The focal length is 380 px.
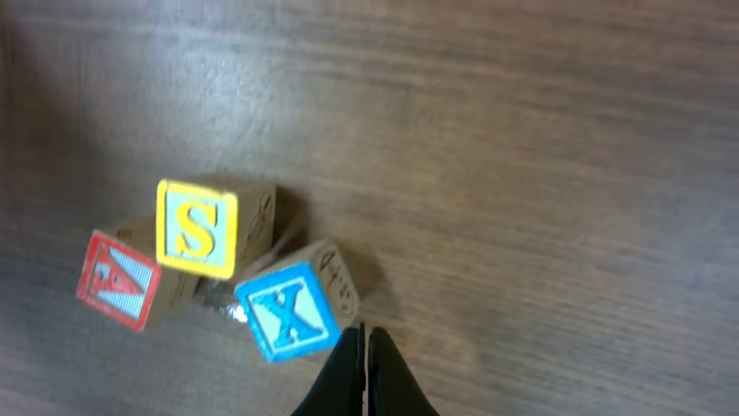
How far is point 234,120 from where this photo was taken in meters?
0.14

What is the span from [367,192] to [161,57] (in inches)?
3.81

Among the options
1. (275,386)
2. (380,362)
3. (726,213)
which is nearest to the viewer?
(380,362)

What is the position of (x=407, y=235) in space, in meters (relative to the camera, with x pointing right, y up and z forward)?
(0.015, -0.011, 0.141)

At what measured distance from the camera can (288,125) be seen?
0.464ft

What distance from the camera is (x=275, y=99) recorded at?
14.0 cm

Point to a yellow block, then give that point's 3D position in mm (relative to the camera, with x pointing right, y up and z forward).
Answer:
[198,227], at (-55, -7, 122)

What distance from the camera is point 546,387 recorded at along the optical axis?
0.14 m

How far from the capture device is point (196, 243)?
0.407 feet

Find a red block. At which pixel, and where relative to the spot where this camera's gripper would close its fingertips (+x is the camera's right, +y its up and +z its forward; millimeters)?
(119, 279), offset (-88, 9, 37)

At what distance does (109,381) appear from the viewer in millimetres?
181

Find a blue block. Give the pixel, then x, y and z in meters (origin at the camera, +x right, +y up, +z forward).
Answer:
(289, 312), at (-0.025, -0.034, 0.122)

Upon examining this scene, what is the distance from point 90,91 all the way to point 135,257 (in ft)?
0.25

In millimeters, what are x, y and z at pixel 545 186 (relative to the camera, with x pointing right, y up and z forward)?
(62, 7, 129)

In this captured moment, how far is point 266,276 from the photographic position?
0.12 meters

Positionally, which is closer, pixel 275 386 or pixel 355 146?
pixel 355 146

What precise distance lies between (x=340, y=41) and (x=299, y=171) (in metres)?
0.05

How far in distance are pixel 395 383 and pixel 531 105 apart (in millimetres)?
102

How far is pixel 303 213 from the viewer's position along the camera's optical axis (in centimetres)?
14.7
